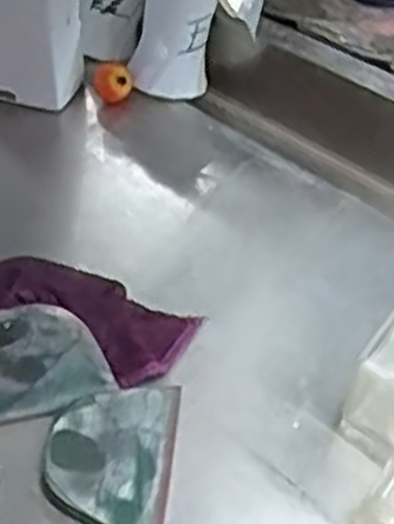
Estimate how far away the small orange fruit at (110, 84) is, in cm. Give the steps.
Opposite edges: (112, 63), (112, 105)
Actual size: about 3.1 cm
Apparent size = 105 - 63 = 42 px
Focal length: about 860 px
Distance = focal length * actual size / apparent size = 860 * 3.1 / 42 = 63.5 cm
